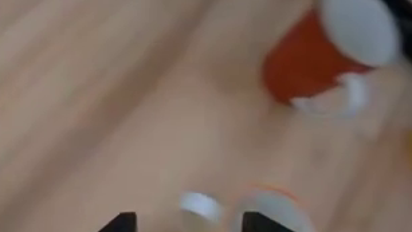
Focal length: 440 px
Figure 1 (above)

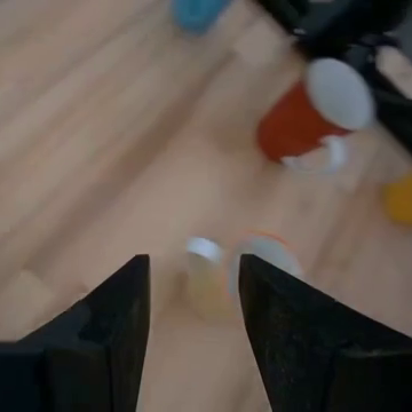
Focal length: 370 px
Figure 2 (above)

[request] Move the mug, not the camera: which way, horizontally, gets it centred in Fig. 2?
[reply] Left.
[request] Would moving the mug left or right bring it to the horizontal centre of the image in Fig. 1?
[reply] Left.
